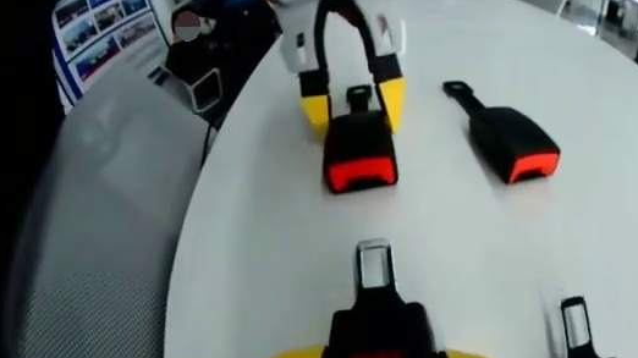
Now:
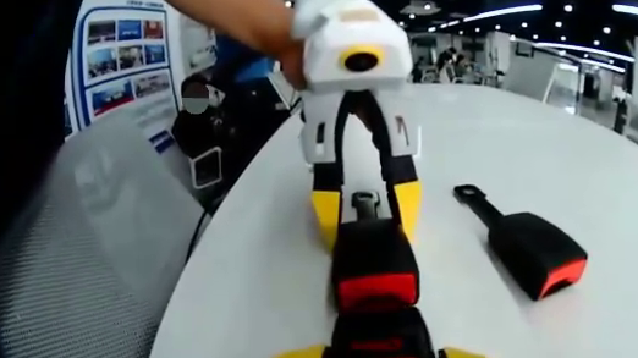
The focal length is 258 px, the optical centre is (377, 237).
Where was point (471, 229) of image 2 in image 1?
[456, 120]
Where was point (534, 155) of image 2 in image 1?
[533, 61]
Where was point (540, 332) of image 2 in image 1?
[510, 215]
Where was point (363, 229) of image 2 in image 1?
[353, 121]
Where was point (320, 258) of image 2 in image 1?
[316, 149]
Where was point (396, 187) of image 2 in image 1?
[381, 84]
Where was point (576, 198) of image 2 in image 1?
[569, 105]
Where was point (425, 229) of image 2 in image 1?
[411, 118]
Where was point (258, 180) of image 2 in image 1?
[258, 90]
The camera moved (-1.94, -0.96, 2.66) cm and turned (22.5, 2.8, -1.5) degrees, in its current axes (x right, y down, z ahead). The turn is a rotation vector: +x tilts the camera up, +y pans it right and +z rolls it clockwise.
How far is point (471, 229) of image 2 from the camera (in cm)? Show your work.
Same point in image 1: (456, 120)
Lens distortion: too large to triangulate
Depth by eye ~ 21.2 cm
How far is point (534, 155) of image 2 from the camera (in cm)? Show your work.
Same point in image 1: (533, 61)
Lens distortion: too large to triangulate
Depth by eye ~ 34.9 cm
